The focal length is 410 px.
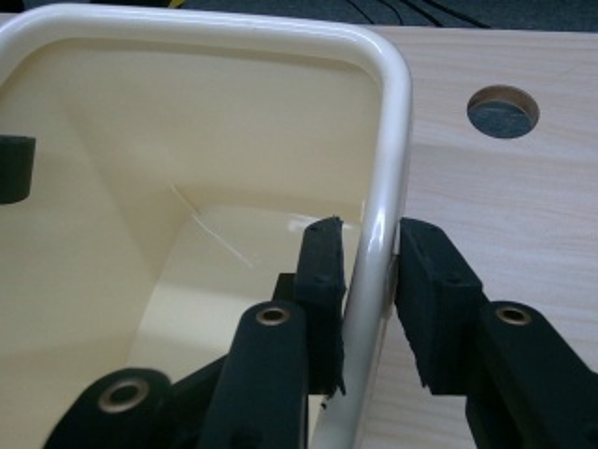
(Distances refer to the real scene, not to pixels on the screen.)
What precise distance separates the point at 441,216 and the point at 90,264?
8.03 inches

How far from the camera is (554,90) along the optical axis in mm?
279

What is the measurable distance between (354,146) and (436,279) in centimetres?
12.8

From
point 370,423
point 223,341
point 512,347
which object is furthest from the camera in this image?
point 223,341

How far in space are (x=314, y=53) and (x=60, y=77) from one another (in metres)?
0.111

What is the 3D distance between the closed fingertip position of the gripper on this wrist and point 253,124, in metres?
0.112

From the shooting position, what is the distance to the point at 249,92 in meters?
0.182

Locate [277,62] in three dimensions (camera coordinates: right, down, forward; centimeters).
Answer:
(-0.8, -6.5, 16.3)

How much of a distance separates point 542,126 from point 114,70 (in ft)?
0.867

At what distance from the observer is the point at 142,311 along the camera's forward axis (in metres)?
0.259

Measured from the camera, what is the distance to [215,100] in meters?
0.192

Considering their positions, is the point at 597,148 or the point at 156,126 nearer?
the point at 156,126

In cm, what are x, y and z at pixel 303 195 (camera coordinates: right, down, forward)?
(0.3, -1.7, 24.5)

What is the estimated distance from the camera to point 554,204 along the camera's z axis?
0.797ft

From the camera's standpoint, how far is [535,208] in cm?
24.4

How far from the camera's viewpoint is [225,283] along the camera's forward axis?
25.8 cm

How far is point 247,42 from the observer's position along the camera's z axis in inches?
5.89

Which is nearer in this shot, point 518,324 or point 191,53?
point 518,324

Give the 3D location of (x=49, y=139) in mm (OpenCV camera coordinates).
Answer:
(-109, -37, 187)

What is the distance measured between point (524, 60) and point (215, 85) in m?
0.246

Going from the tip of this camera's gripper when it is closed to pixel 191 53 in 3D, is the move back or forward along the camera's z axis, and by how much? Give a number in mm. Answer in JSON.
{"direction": "forward", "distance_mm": 61}

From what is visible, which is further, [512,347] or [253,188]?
[253,188]

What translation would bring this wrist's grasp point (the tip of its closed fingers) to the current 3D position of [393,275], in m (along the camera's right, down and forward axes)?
(0.003, 0.006, -0.018)

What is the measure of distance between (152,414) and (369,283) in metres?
0.051

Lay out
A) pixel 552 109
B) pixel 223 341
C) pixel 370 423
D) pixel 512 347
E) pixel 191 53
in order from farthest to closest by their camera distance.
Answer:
pixel 552 109, pixel 223 341, pixel 370 423, pixel 191 53, pixel 512 347

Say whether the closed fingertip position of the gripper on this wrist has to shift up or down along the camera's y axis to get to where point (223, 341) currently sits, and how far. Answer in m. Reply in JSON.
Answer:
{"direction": "down", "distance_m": 0.062}

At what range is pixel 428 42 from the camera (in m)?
0.323
